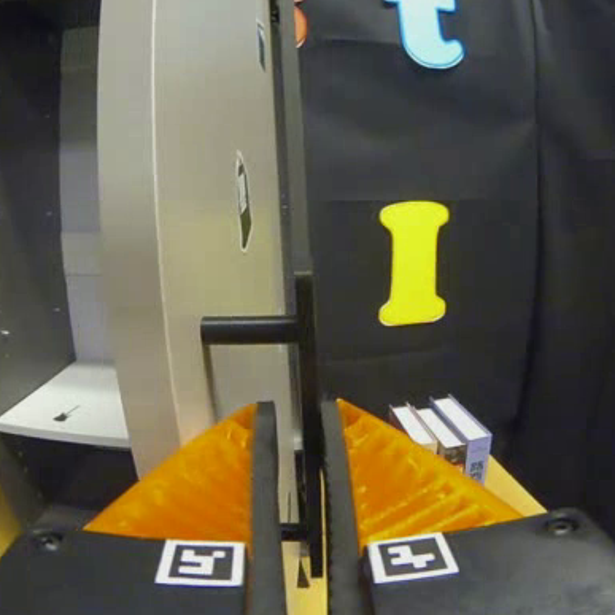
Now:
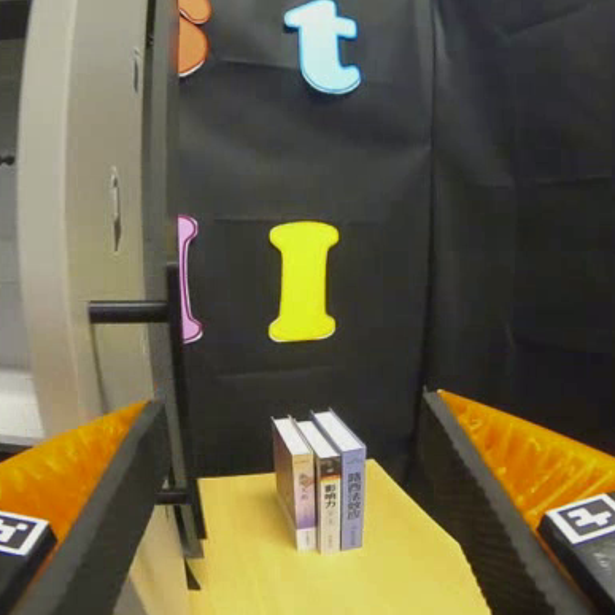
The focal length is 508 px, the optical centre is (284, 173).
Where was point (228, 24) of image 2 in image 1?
[325, 1]
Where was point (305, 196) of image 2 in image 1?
[414, 174]
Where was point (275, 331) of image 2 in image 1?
[385, 314]
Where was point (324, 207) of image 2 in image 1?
[433, 185]
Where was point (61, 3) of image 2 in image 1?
moved
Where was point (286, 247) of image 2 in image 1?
[397, 227]
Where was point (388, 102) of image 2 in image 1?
[491, 76]
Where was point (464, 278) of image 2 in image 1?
[575, 257]
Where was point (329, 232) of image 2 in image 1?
[439, 211]
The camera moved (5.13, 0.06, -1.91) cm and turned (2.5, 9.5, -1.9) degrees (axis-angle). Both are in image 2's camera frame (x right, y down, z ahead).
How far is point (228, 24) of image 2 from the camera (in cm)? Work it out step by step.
Match in image 1: (325, 1)
Lens distortion: too large to triangulate
Depth by eye ~ 107.5 cm
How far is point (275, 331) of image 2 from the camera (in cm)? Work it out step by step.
Match in image 1: (385, 314)
Lens distortion: too large to triangulate
Depth by eye ~ 102.2 cm
